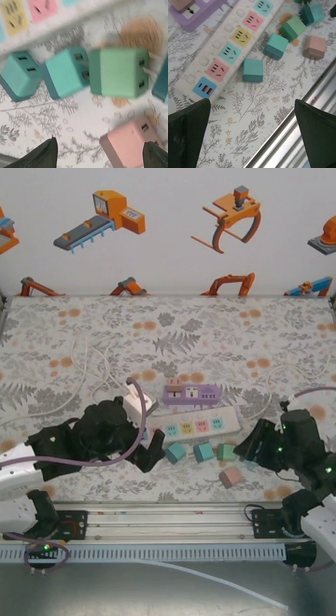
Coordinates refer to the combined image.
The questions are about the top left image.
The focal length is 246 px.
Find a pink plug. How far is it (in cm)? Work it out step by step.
Position in the image: (129, 143)
Opposite edges: (108, 158), (155, 132)
Size in pixels = √((155 - 108)² + (158 - 132)²) = 54 px
Physical size ≈ 5.0 cm
Distance from the camera = focal length × physical size / size in pixels = 246 × 5.0 / 54 = 22.8 cm
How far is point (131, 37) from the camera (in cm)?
21.1
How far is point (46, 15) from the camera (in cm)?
21.9
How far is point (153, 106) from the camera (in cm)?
21.9
